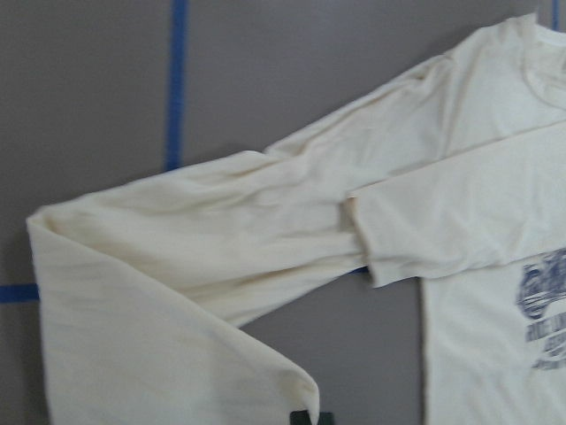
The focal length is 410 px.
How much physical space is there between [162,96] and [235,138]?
0.174ft

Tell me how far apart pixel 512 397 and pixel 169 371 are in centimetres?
35.0

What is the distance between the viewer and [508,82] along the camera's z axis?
398 millimetres

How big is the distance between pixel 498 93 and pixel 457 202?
0.395 ft

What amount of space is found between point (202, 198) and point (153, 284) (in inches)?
2.41

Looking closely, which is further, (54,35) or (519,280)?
(519,280)

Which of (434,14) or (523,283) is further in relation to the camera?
(523,283)

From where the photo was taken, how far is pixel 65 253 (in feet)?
0.735

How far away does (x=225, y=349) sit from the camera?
0.226m

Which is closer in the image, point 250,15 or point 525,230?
point 250,15

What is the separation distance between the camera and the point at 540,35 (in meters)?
0.420

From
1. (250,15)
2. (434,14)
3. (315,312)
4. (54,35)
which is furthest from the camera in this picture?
(434,14)

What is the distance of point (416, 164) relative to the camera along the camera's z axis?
34.5 cm

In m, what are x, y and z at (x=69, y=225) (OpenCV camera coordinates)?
(-0.119, 0.006, 0.229)

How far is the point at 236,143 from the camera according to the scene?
0.912ft

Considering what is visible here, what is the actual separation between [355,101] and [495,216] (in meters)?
0.178

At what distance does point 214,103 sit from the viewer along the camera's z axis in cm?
27.1

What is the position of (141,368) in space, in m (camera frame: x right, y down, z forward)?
(-0.082, 0.088, 0.236)

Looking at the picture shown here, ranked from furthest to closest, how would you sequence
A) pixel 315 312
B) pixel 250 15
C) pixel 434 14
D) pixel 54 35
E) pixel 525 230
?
1. pixel 525 230
2. pixel 434 14
3. pixel 315 312
4. pixel 250 15
5. pixel 54 35

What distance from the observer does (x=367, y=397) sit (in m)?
0.327

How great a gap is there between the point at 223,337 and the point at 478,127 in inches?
11.91

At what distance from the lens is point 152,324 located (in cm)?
23.5

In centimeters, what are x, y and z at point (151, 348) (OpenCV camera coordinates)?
(-7.6, 7.7, 23.6)
